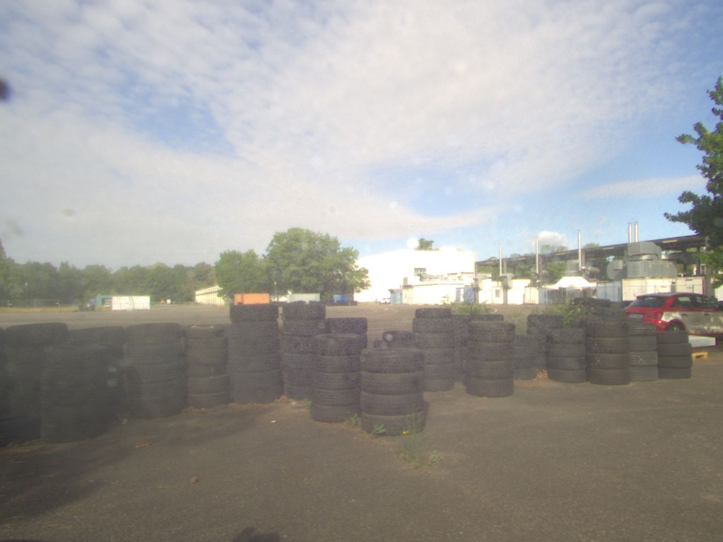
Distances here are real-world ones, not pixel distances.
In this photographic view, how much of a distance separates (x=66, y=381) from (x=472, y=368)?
5.03m

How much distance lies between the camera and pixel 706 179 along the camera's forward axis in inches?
565

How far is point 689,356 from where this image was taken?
27.2 feet

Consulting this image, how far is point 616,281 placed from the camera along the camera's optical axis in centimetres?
5457

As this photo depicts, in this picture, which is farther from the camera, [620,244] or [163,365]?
[620,244]

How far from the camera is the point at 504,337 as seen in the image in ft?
22.5

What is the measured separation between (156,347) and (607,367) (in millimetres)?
6850

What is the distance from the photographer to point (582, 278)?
59.9 metres

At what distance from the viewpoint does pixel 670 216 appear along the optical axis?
41.9 feet

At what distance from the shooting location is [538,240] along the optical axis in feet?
227

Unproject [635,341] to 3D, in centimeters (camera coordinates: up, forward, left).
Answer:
(-116, 831, -468)

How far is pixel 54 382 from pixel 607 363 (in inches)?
304

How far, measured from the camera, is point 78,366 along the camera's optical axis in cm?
516

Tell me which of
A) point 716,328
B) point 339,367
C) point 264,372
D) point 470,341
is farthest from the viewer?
point 716,328

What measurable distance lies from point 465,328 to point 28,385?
611 centimetres

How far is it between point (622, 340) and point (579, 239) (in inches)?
2319

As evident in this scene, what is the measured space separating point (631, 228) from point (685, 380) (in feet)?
175

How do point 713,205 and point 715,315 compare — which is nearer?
point 713,205

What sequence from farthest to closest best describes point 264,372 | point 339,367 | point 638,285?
point 638,285 > point 264,372 > point 339,367

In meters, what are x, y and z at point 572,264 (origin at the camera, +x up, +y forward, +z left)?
(0.73, 64.02, -27.57)

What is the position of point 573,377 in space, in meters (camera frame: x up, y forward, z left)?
(-1.72, 8.16, -3.57)

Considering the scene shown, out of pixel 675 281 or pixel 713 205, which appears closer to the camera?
pixel 713 205

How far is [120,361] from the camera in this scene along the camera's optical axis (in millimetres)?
6113
